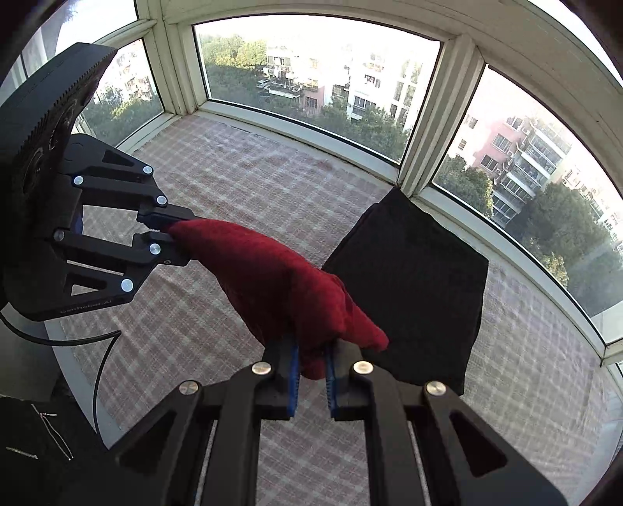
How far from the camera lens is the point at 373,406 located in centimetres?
5.8

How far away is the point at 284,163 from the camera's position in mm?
477

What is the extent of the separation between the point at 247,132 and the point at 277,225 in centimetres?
31.3

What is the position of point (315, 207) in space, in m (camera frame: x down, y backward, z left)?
(-0.093, -0.424, -0.005)

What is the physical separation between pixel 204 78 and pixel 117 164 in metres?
0.666

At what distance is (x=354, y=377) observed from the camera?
2.90 inches

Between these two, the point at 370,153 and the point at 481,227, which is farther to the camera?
the point at 370,153

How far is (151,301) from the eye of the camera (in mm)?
333

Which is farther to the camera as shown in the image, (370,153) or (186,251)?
(370,153)

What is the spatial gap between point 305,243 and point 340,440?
1.005 ft

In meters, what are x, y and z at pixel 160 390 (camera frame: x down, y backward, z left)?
(0.198, -0.269, 0.231)

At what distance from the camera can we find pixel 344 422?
26.7 centimetres

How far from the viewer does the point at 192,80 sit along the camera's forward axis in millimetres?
499

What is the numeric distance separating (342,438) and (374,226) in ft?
0.989

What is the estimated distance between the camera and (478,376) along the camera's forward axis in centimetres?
28.7

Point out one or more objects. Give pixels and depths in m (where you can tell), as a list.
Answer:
- cable [108,351]
- sill [312,125]: 0.501 m
- red garment [280,280]: 0.099 m

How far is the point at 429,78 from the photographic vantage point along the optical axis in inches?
10.63

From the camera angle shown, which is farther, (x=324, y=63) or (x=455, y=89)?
(x=324, y=63)
